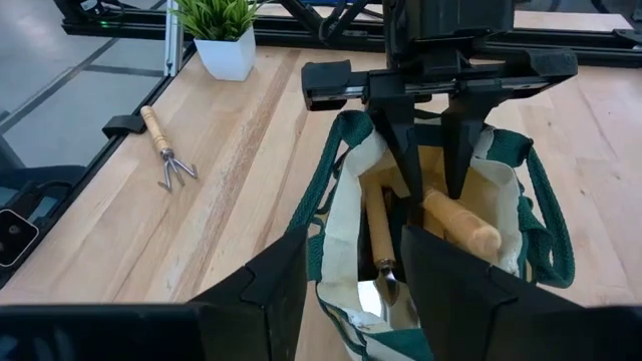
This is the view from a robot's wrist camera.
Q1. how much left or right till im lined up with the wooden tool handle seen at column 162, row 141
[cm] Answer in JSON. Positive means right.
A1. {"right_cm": -20.9}

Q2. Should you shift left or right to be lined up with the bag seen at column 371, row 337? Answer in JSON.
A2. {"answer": "right"}

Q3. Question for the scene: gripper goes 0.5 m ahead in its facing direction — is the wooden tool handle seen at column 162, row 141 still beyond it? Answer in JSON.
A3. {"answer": false}

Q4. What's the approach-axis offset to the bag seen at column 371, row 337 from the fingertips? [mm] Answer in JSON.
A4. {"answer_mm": 17}

